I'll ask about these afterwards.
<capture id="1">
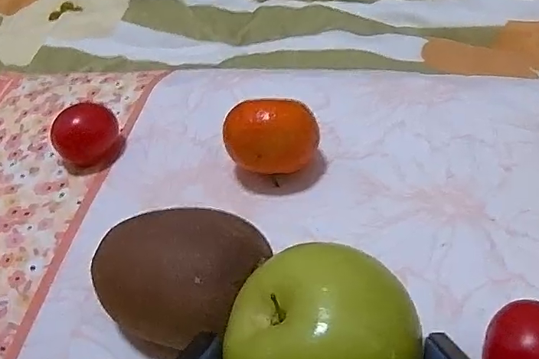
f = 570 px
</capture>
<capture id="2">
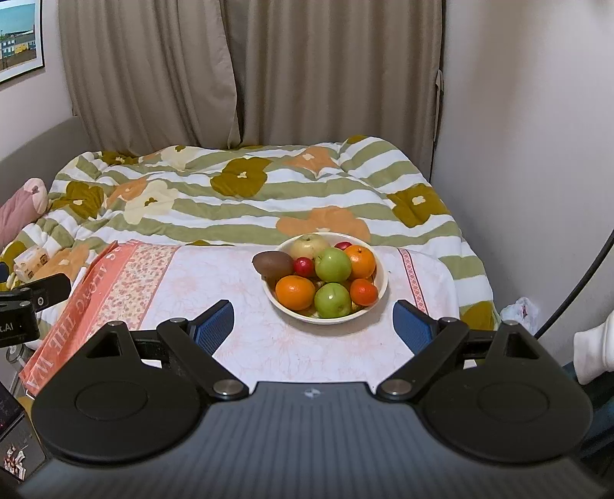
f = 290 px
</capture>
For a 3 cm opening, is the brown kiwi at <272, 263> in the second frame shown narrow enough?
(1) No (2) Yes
1

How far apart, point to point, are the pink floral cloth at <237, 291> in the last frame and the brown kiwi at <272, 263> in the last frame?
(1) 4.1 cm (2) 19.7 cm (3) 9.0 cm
3

